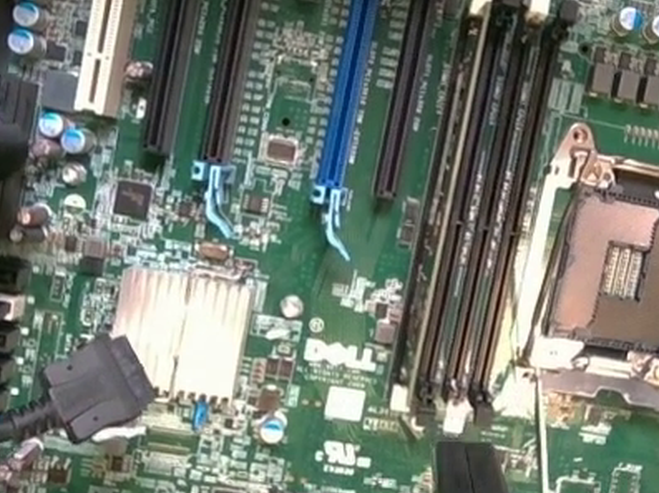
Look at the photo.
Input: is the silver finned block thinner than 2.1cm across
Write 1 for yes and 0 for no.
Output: 0
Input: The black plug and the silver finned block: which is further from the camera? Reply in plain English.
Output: Of the black plug and the silver finned block, the one farther from the camera is the silver finned block.
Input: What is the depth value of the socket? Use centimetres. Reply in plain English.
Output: The socket appears at a camera distance of 25.1cm.
